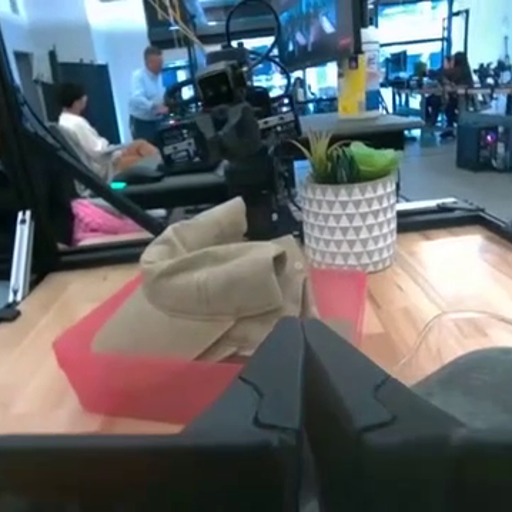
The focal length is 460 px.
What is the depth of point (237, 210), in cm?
45.2
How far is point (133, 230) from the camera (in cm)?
94.0
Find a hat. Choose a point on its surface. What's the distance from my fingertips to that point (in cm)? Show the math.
Where the fingertips would meet: at (305, 337), depth ≈ 10.9 cm
Hat: at (214, 294), depth ≈ 36.0 cm
Forward = object depth - fingertip depth = 36.0 - 10.9 = 25.1 cm
Right of the fingertips ≈ -4.6 cm
Down from the fingertips ≈ 0.9 cm
Distance = √(forward² + right² + down²) = √(25.1² + (-4.6)² + 0.9²) = 25.5 cm
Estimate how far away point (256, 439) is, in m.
0.035
